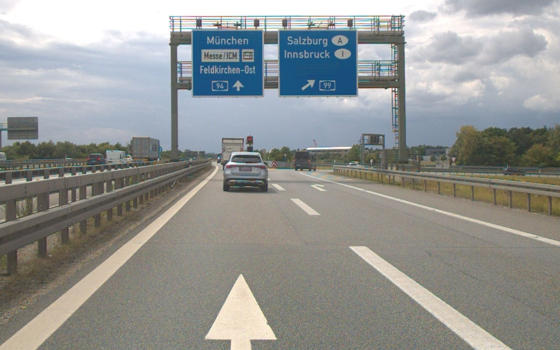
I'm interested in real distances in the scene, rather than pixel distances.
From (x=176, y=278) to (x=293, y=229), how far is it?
5.78m

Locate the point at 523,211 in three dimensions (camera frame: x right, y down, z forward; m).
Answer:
(6.95, 0.99, 18.60)

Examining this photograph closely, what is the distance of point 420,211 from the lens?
18298 millimetres

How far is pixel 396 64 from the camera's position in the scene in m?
43.3

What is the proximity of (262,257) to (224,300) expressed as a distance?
115 inches

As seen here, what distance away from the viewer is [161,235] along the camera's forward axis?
1195 centimetres

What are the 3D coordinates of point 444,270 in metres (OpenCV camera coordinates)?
(2.20, 1.22, 8.71)

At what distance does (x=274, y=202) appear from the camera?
2081cm

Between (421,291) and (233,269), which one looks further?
(233,269)

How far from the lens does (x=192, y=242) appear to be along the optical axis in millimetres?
11036

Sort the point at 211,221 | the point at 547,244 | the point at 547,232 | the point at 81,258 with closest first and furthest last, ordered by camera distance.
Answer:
the point at 81,258, the point at 547,244, the point at 547,232, the point at 211,221

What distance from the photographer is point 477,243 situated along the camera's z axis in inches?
454

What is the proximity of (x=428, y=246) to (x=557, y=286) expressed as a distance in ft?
10.8

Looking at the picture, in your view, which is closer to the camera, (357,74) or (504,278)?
(504,278)

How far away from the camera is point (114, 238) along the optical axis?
38.5 ft

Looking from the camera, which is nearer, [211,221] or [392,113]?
[211,221]

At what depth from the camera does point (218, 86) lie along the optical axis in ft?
137

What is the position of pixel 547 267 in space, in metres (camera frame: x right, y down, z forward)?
(3.68, 1.21, 9.03)

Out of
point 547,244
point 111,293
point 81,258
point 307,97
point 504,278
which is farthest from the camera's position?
point 307,97

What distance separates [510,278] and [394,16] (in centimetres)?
3712

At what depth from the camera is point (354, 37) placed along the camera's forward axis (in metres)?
42.5

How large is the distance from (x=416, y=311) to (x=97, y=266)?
14.4ft

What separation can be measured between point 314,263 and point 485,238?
449cm
